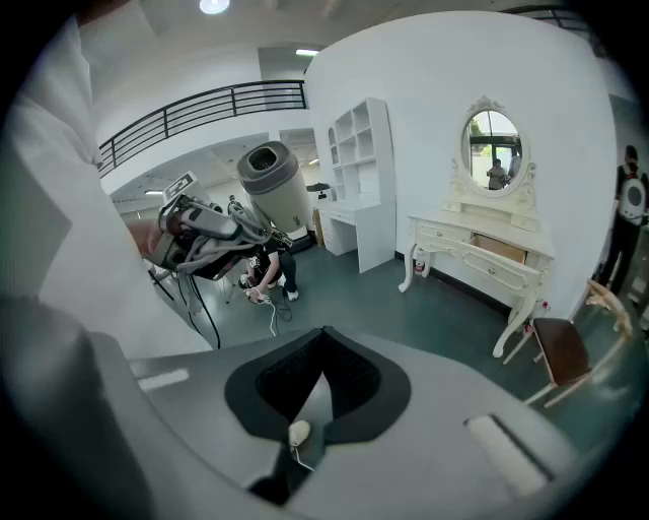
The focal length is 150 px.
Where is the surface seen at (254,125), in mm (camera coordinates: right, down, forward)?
(-1547, -2825, 2564)

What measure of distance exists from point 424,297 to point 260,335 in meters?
1.55

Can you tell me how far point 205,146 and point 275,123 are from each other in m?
1.67

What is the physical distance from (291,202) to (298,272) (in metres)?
1.98

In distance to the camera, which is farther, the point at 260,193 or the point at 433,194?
the point at 433,194

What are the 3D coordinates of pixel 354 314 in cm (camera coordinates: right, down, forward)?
(25.7, 51.9, 128.4)

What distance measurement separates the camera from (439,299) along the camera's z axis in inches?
47.27

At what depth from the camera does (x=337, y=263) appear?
2.15 meters

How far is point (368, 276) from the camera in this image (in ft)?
5.71

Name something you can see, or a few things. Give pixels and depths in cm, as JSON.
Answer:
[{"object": "dryer", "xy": [272, 183], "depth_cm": 14.2}]

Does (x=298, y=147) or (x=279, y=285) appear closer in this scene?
(x=279, y=285)

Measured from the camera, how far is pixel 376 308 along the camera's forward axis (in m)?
1.30

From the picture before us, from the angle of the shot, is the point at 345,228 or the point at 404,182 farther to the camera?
the point at 345,228

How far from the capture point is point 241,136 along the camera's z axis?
2.58 meters

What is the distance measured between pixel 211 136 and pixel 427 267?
14.995 ft

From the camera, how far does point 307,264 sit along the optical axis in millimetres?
2270

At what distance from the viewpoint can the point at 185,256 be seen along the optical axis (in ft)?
0.56

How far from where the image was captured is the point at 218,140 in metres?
2.46
